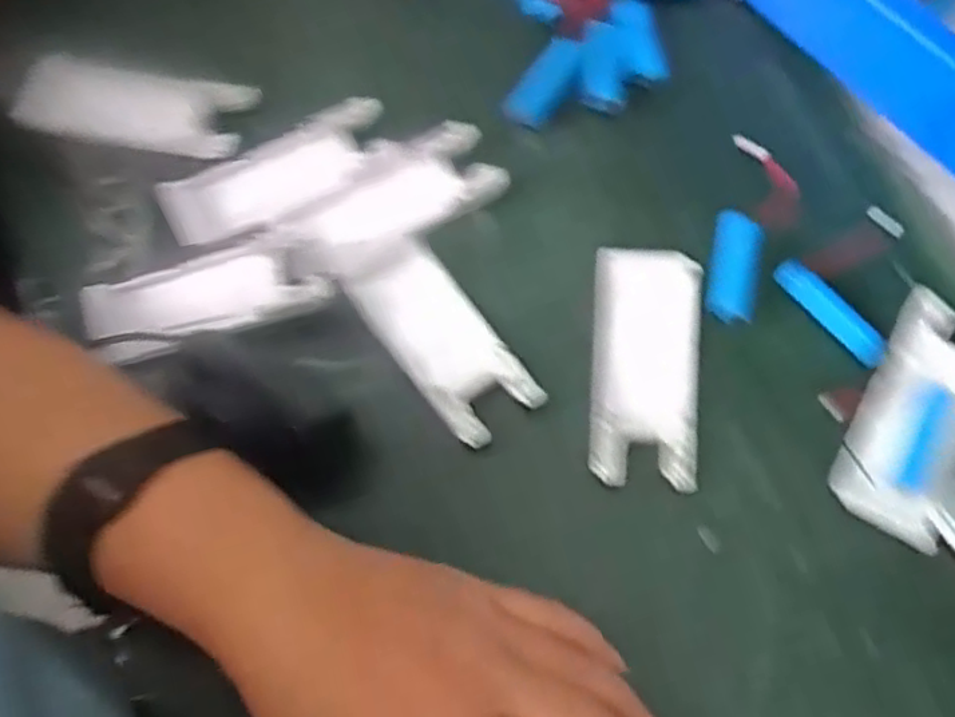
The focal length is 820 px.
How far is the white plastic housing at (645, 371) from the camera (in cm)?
35.9
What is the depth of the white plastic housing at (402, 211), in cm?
39.2
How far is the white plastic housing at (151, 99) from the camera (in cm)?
41.6
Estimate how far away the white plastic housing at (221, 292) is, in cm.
37.0
